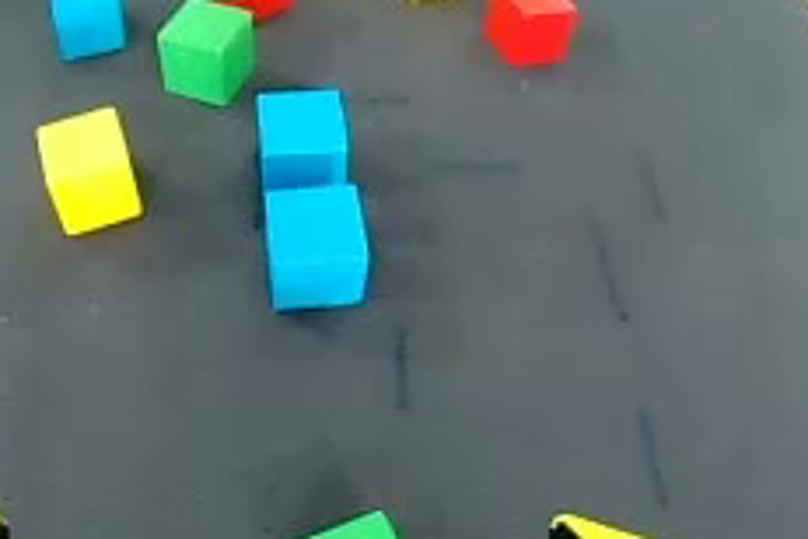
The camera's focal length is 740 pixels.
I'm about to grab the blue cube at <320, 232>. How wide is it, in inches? 1.2
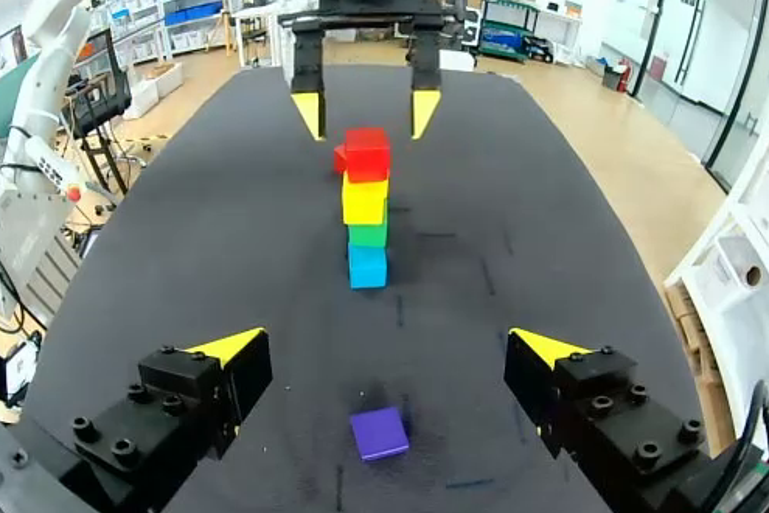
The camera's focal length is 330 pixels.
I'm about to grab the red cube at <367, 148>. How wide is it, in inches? 1.2
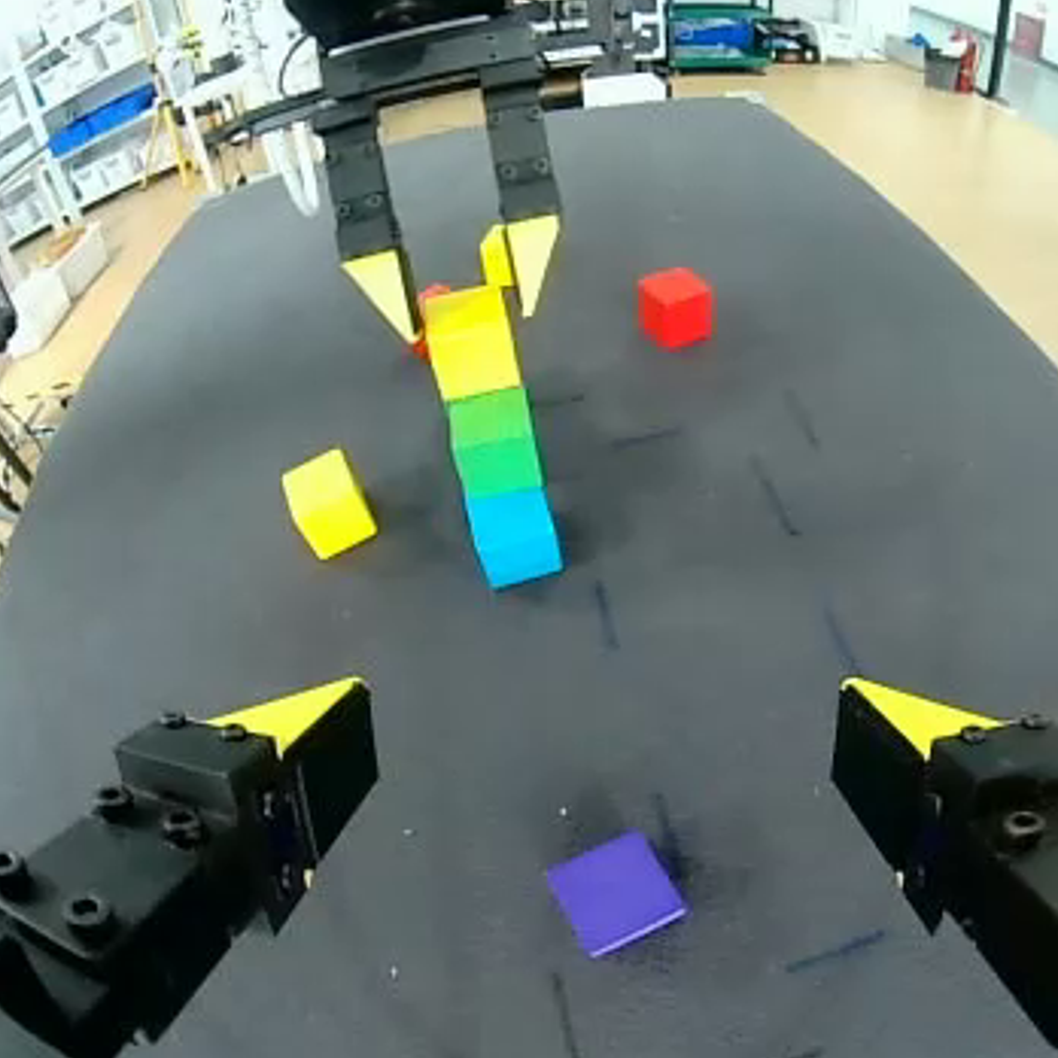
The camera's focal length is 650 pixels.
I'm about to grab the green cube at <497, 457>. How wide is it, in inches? 1.2
